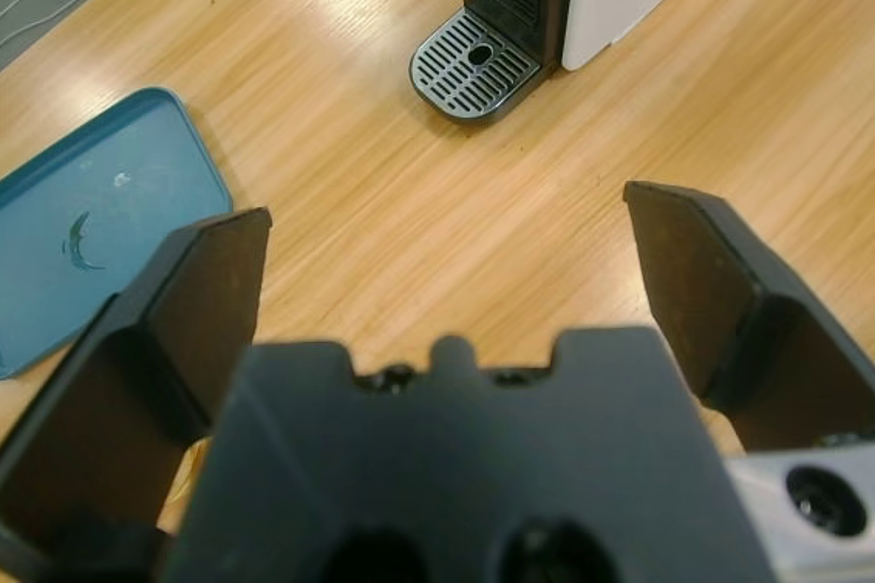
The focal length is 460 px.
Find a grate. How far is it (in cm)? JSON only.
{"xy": [467, 68], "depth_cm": 34.4}
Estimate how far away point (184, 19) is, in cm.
43.0
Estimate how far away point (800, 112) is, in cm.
32.4
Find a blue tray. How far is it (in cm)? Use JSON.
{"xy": [59, 235], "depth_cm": 37.8}
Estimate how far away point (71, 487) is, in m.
0.060
